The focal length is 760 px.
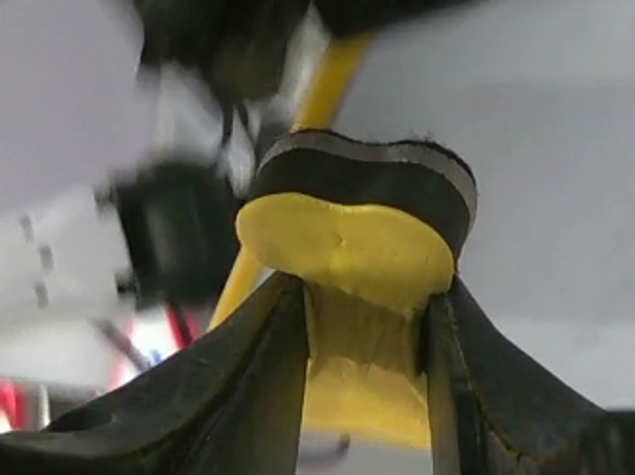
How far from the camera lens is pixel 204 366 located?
97mm

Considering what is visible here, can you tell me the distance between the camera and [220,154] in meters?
0.411

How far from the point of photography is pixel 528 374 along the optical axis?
0.091 m

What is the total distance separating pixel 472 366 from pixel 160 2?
56 millimetres

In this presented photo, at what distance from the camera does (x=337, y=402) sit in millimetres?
152

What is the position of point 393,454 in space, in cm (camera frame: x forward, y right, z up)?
(48.6, 4.9, -13.8)

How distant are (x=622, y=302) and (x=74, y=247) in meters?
0.254

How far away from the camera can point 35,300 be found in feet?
1.220

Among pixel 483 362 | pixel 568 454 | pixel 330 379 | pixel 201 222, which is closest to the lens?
pixel 568 454

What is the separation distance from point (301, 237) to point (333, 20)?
3.8 cm

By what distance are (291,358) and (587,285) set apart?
0.181 metres

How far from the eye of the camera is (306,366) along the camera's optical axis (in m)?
0.140

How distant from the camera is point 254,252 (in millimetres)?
130

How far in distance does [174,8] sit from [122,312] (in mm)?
330

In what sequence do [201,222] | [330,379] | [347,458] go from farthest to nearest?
[347,458] > [201,222] > [330,379]

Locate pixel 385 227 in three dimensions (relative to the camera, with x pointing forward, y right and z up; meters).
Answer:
(0.116, 0.011, 0.002)

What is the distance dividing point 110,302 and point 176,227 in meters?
0.048

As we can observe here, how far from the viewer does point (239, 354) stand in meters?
0.100

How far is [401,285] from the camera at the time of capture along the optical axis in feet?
0.402

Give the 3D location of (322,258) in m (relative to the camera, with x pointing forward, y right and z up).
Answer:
(0.125, 0.001, -0.003)

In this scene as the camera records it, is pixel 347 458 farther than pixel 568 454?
Yes

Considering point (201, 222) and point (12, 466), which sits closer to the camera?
point (12, 466)
